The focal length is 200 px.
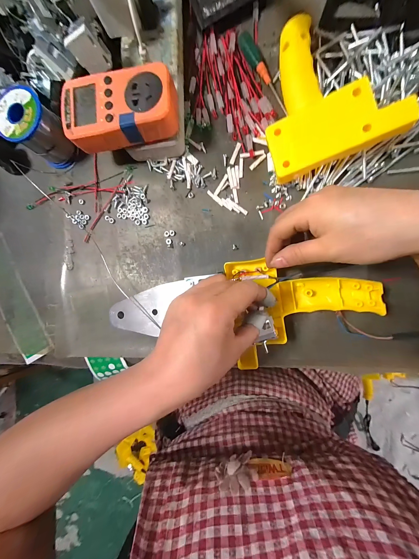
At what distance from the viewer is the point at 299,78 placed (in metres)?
0.22

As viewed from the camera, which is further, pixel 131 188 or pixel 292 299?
pixel 131 188

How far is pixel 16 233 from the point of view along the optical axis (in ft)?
1.03

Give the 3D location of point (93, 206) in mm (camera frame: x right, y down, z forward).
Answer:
(-171, -107, 298)

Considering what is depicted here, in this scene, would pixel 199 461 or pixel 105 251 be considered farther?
pixel 105 251

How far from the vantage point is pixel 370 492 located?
0.490ft

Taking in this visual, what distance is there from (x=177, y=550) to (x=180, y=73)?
1.493ft

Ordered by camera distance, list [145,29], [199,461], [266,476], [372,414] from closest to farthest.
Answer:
1. [266,476]
2. [199,461]
3. [145,29]
4. [372,414]

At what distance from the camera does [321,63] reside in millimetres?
235

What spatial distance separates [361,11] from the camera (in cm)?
23.4

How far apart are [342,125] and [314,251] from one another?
0.14m

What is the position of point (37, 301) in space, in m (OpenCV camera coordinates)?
(-0.261, 0.033, 0.307)

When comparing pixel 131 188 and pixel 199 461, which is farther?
pixel 131 188

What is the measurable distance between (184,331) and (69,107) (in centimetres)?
28.1

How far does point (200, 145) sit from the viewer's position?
265mm

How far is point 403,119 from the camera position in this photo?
0.19m

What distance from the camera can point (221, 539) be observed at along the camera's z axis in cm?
13.7

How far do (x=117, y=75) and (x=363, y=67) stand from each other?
0.27 metres

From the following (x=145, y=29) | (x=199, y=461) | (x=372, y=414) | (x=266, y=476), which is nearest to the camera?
(x=266, y=476)

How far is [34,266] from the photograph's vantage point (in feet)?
1.00

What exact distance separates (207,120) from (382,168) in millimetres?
219

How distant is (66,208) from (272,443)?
40.6 cm

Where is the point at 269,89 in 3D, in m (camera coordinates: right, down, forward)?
(0.075, -0.235, 0.250)
